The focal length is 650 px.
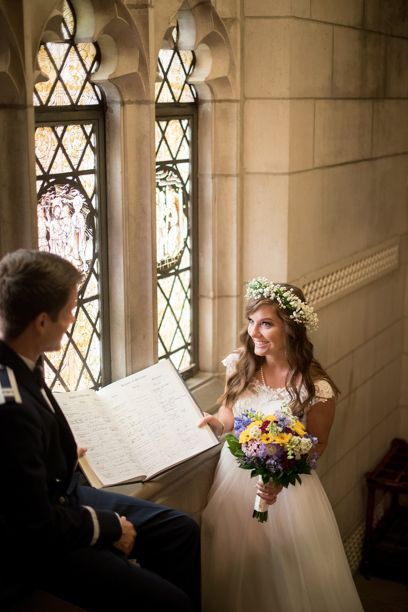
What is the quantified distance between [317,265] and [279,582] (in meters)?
1.78

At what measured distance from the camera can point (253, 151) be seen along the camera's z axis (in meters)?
3.39

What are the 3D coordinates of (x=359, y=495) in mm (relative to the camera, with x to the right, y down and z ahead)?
(1149, 1401, 4805)

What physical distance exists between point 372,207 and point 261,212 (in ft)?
4.44

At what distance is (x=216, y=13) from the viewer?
304 centimetres

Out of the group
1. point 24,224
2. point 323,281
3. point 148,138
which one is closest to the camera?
point 24,224

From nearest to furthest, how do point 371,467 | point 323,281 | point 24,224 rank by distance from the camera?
point 24,224, point 323,281, point 371,467

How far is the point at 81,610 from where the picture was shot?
7.02ft

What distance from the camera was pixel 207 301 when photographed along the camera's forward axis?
11.5ft

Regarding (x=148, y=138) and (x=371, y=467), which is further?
(x=371, y=467)

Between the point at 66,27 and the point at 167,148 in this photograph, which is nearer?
the point at 66,27

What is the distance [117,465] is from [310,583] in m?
1.02

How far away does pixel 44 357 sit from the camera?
2572 mm

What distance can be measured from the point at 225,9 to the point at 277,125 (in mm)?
603

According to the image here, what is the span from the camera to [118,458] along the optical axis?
8.06 ft

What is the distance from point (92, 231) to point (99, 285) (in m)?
0.24

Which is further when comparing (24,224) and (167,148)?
(167,148)

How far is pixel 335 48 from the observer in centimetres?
366

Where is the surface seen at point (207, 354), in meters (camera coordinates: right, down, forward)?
(0.02, 0.26, 3.56)

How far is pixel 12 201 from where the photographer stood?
2232 mm

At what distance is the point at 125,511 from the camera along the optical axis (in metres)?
2.12

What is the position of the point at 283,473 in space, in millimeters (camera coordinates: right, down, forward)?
(301, 633, 2457)

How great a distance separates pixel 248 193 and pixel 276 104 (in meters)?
0.47
